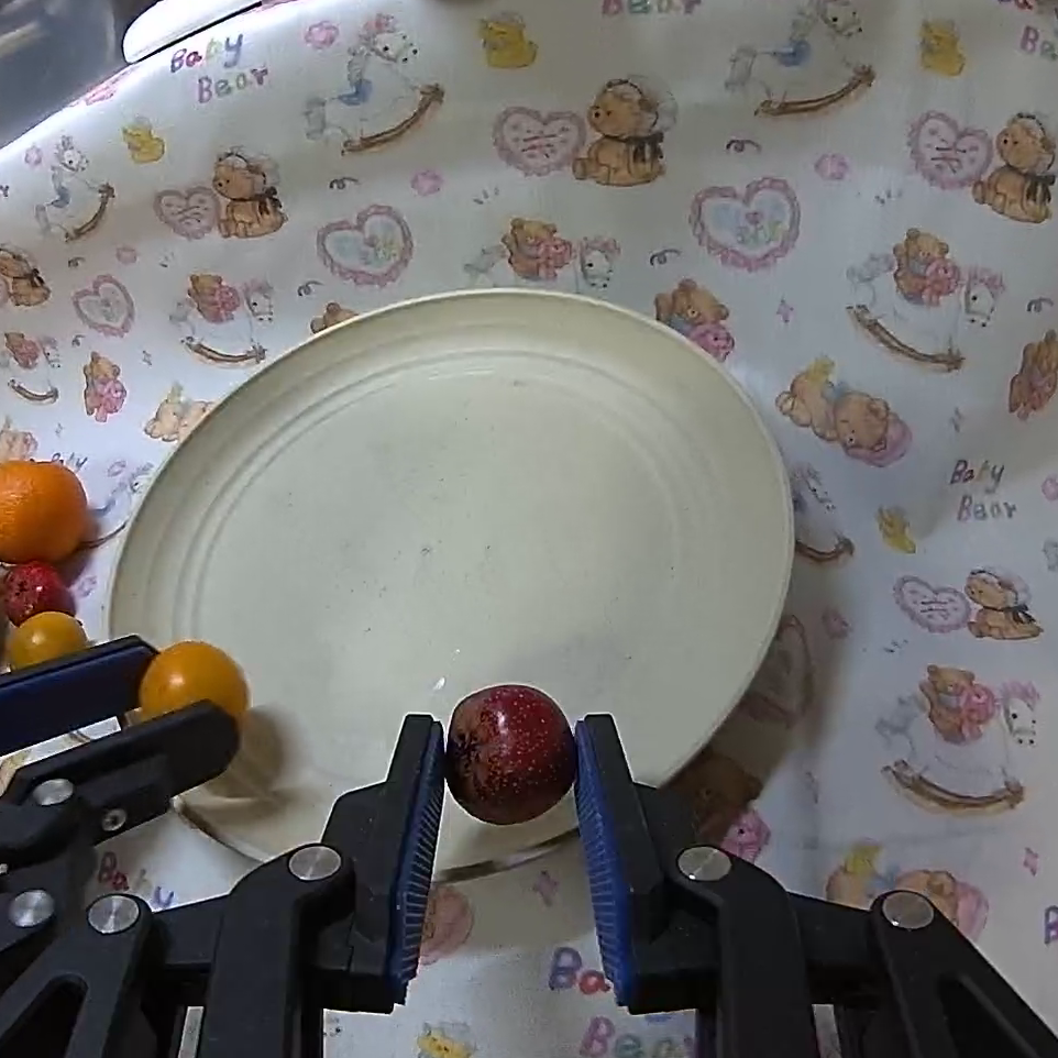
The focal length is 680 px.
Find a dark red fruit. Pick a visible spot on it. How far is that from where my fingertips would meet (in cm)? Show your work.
Where the fingertips would meet: pixel (514, 746), depth ≈ 12.9 cm
Dark red fruit: pixel (508, 755), depth ≈ 10.9 cm
Ahead = object depth - fingertip depth = 10.9 - 12.9 = -2.0 cm
Right of the fingertips ≈ -0.1 cm
Down from the fingertips ≈ -0.4 cm
Distance = √(ahead² + right² + down²) = √((-2.0)² + (-0.1)² + (-0.4)²) = 2.0 cm
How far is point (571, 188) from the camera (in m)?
0.19
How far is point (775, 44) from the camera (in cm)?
13.9
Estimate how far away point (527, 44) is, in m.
0.15
